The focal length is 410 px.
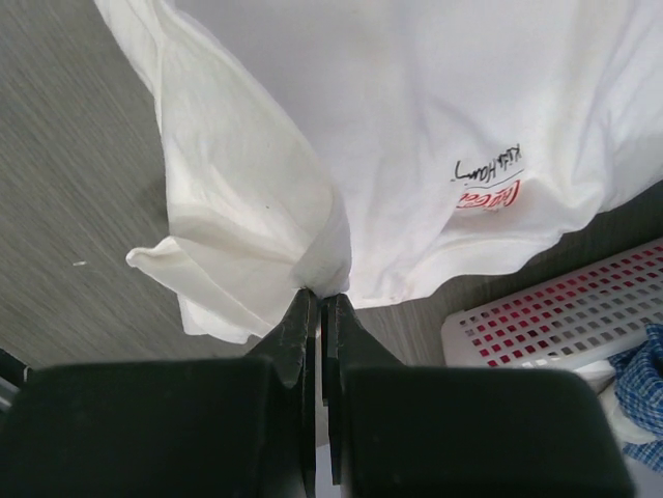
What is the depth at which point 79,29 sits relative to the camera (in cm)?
19.3

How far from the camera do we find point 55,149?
0.735ft

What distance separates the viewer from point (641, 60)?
0.877 ft

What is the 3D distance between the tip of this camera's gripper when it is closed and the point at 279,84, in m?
0.137

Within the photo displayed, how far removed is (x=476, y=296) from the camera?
1.252ft

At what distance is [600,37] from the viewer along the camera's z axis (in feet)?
0.824

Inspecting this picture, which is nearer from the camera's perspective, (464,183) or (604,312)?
(464,183)

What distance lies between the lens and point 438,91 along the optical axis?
0.823 feet

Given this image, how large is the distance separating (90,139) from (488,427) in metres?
0.255

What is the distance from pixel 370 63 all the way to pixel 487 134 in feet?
0.330

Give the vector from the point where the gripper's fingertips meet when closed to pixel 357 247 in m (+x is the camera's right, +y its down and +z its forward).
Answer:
(0.022, -0.019, 0.164)

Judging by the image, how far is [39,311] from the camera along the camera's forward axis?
0.289m

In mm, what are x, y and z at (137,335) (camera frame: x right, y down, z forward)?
(-156, 69, 322)

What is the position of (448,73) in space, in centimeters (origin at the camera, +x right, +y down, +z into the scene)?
(7.0, -10.6, 24.5)

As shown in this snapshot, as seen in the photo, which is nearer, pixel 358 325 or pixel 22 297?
pixel 358 325

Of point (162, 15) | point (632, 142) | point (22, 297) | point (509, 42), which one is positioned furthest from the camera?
point (632, 142)

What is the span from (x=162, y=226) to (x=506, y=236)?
0.774ft

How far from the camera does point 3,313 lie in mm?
283

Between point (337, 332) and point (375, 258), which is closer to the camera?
point (337, 332)

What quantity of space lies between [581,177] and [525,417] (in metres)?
0.308

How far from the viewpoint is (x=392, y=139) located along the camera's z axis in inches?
10.41

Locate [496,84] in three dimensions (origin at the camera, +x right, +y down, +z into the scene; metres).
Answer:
(0.104, -0.104, 0.256)

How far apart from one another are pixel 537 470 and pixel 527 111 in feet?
0.958

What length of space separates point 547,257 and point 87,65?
376 millimetres

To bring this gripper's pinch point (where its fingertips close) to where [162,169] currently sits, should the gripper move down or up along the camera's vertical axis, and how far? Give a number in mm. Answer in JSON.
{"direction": "up", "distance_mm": 66}

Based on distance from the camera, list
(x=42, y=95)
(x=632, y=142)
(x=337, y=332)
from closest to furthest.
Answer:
(x=337, y=332), (x=42, y=95), (x=632, y=142)

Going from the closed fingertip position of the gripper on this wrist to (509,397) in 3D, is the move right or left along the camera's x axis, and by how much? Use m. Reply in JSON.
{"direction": "right", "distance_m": 0.017}
